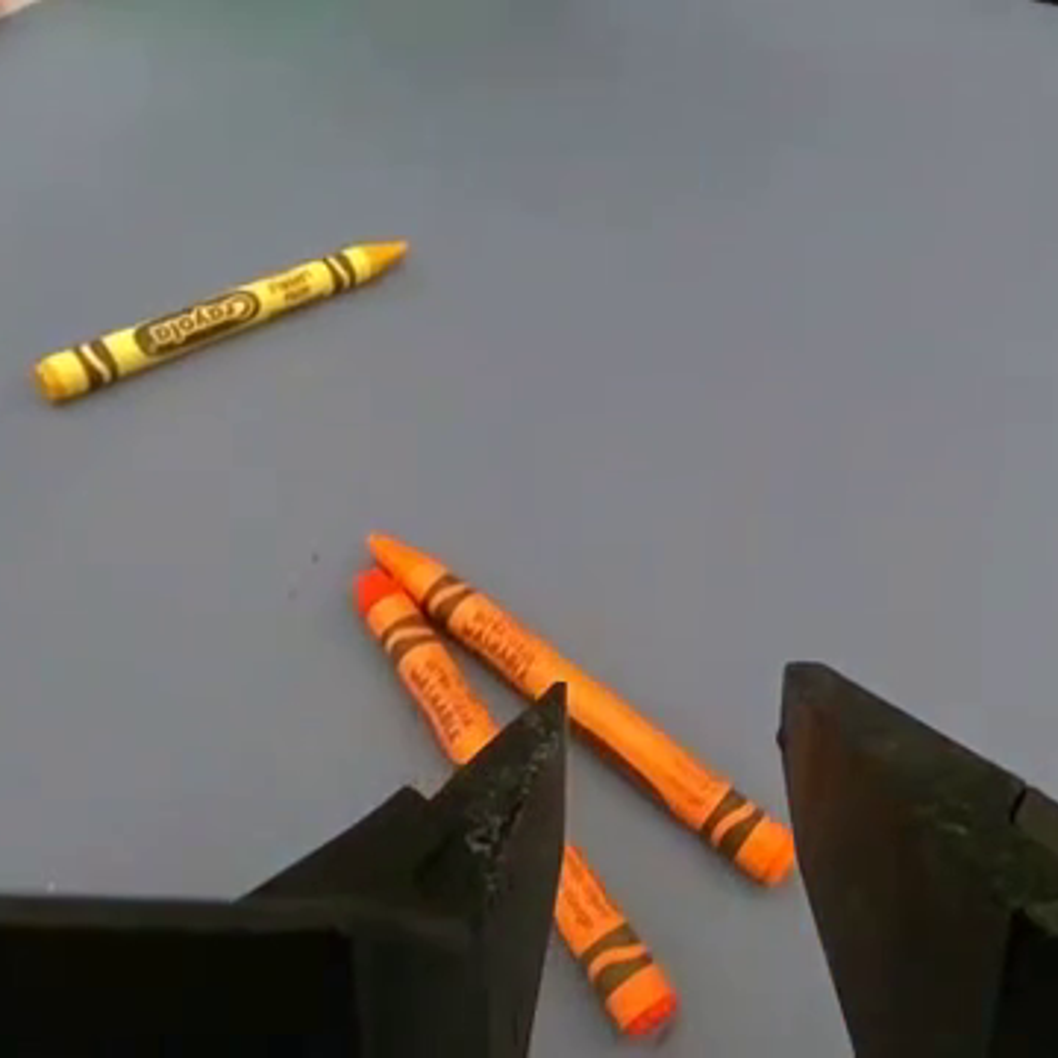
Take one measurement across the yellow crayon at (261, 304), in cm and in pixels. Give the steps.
Real size ≈ 9.1 cm
Edge pixels: (40, 385), (407, 251)
Size in pixels = √((407 − 40)² + (385 − 251)²) = 391 px
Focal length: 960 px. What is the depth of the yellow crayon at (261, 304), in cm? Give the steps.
Distance from the camera = focal length × real size ÷ size in pixels = 960 × 9.1 ÷ 391 = 22.3 cm
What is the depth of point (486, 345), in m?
0.224
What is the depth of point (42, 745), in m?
0.145
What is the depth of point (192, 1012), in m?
0.035
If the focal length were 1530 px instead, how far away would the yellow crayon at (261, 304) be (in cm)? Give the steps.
Distance from the camera = focal length × real size ÷ size in pixels = 1530 × 9.1 ÷ 391 = 35.6 cm
